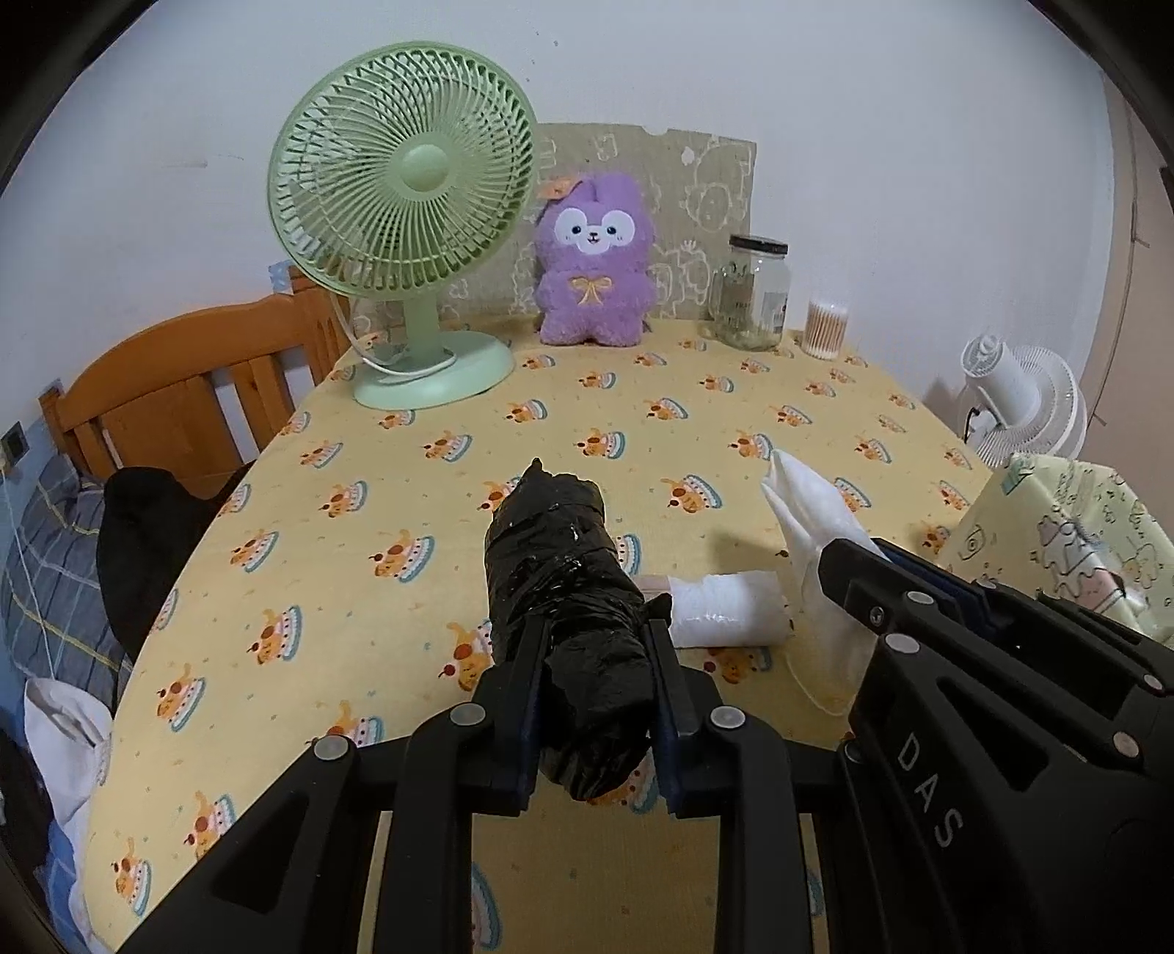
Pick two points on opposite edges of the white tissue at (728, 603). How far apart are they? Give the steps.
True span ~ 3.3 cm
Opposite edges: (728, 574), (730, 646)
Apparent span = sqrt((730 - 728)**2 + (646 - 574)**2) = 72 px
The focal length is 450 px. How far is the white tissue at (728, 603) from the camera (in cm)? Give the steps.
Depth = focal length * true span / apparent span = 450 * 3.3 / 72 = 20.6 cm
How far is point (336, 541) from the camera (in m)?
0.249
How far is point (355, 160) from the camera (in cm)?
20.3
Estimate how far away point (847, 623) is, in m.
0.127
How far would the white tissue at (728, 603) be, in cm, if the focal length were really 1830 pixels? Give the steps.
Depth = focal length * true span / apparent span = 1830 * 3.3 / 72 = 83.9 cm
